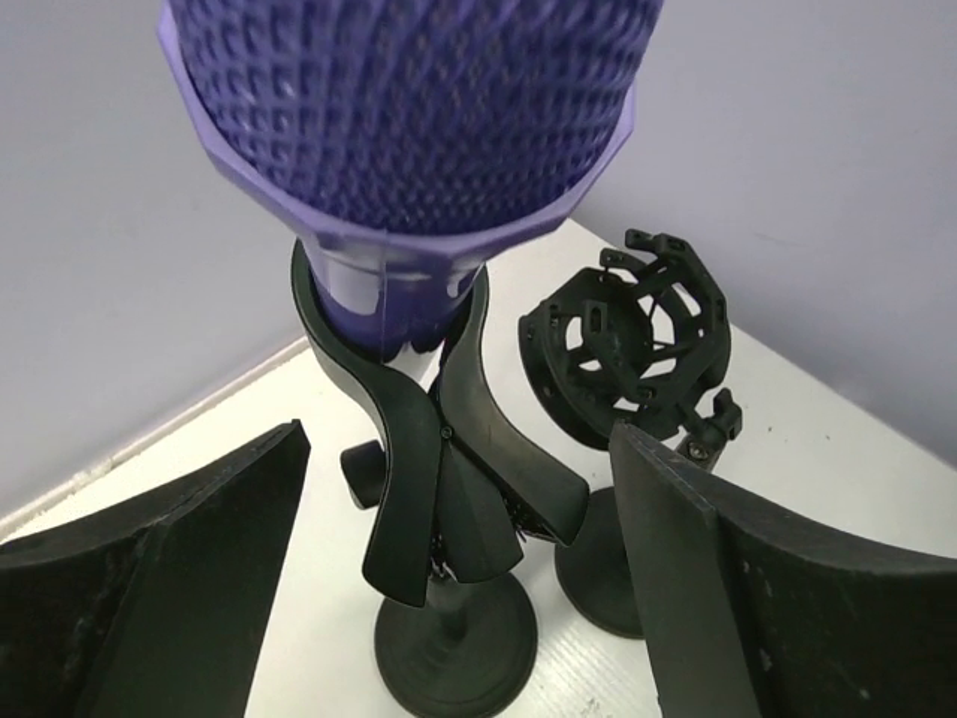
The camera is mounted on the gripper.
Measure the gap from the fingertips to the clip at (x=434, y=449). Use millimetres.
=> 18 millimetres.
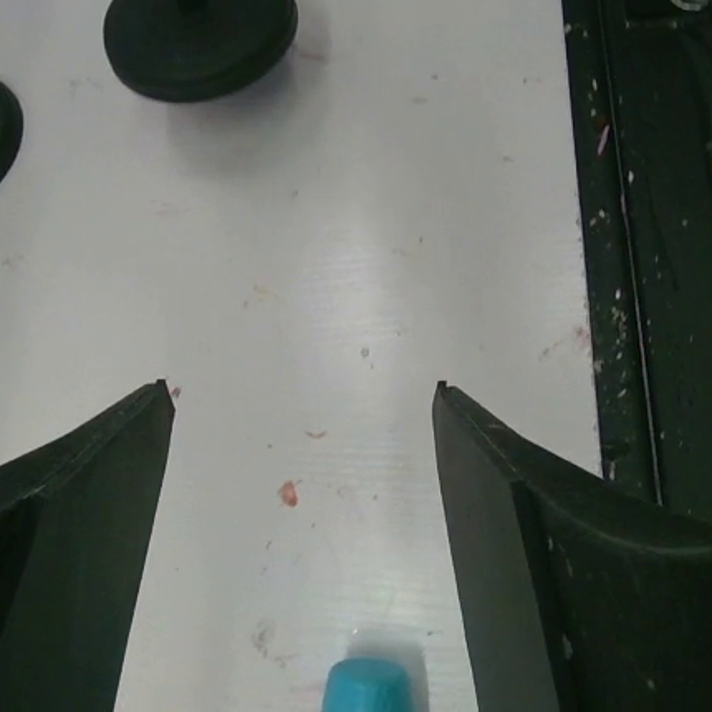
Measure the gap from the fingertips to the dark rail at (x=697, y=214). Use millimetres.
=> 283 millimetres.
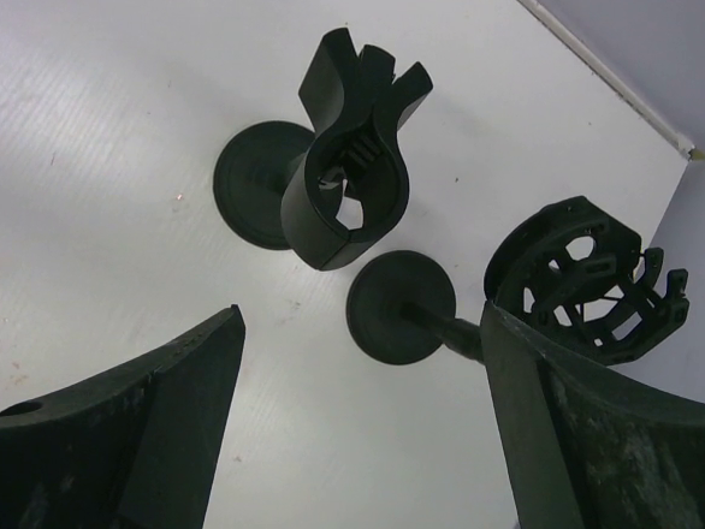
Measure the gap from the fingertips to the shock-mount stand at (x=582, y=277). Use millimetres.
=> 130 millimetres.
